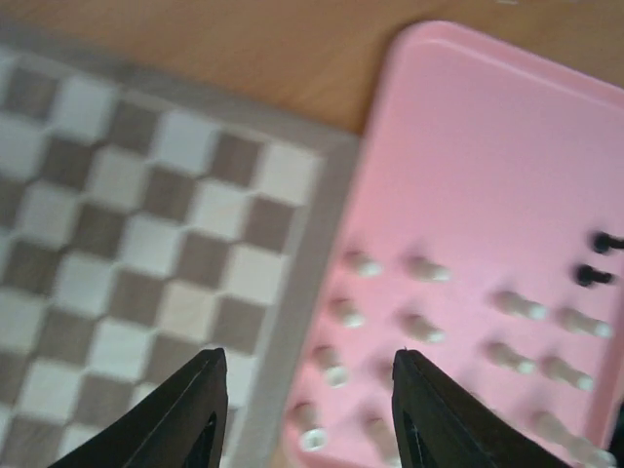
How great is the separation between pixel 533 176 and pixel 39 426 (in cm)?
34.6

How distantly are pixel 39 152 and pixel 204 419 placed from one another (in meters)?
0.20

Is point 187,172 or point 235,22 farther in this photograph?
point 235,22

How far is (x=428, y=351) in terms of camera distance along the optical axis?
0.26 meters

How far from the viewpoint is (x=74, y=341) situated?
0.688 ft

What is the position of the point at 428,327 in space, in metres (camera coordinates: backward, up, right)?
(-0.247, -0.059, 0.078)

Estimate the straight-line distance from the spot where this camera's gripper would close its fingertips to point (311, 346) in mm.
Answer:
151

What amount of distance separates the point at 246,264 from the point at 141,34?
16.2cm

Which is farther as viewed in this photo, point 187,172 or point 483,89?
point 483,89

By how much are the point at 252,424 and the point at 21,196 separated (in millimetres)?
183

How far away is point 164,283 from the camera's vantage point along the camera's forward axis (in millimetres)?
216

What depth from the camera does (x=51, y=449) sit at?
0.21 metres

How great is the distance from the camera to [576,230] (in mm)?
271

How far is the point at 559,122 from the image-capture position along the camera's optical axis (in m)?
0.27

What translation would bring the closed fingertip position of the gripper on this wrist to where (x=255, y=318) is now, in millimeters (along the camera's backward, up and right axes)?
(-128, -14, -31)

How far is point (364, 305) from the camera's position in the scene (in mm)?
252

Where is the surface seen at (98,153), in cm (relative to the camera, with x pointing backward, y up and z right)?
(-21.3, 4.6, -11.8)

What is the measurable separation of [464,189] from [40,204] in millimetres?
262

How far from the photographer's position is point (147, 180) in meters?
0.22

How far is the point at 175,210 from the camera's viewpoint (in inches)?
8.57

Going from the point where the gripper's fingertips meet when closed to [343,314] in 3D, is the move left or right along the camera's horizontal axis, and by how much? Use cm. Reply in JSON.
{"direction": "right", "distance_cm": 2.2}

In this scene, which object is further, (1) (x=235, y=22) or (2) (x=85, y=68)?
(1) (x=235, y=22)

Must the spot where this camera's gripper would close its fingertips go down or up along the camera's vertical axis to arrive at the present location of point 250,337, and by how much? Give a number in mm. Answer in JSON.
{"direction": "down", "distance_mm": 25}

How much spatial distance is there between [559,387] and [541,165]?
0.16 meters

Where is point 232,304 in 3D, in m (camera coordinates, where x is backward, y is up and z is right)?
(-0.221, -0.040, -0.044)
